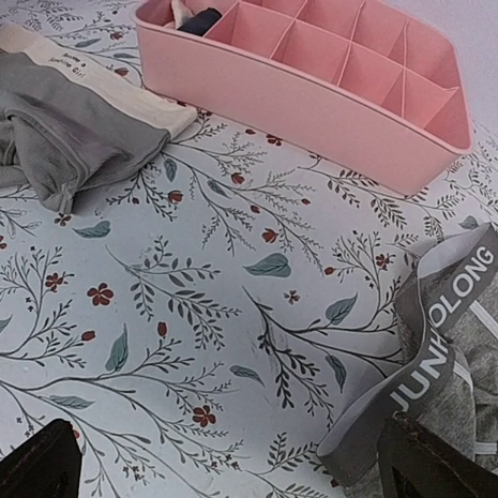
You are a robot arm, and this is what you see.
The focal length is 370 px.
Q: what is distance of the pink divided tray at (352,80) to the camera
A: Approximately 32.4 centimeters
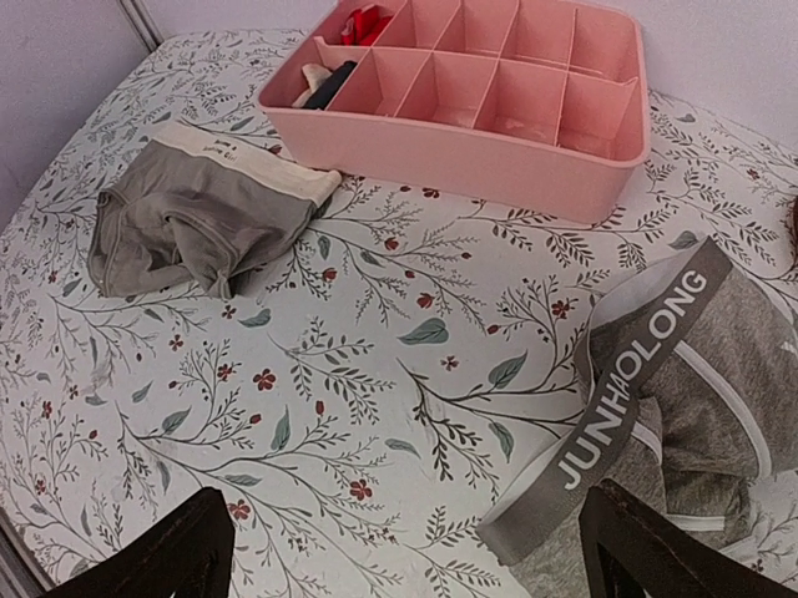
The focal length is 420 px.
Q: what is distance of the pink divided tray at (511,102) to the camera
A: Approximately 33.6 centimeters
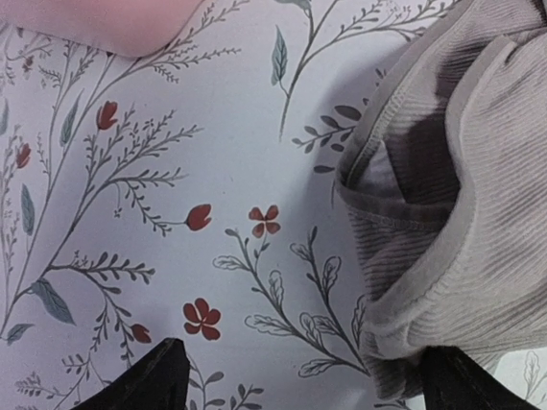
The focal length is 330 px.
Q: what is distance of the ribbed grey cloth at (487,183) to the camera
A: Approximately 8.5 centimeters
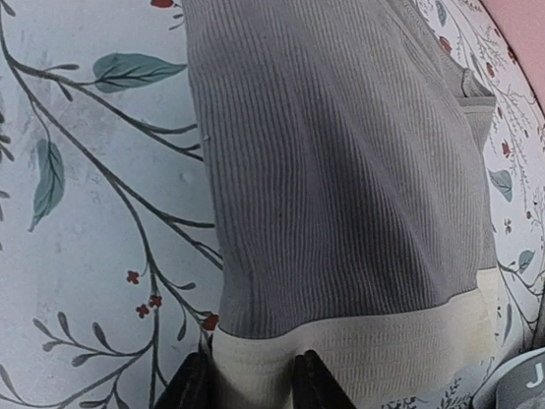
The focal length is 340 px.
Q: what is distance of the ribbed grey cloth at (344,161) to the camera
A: Approximately 10.8 centimeters
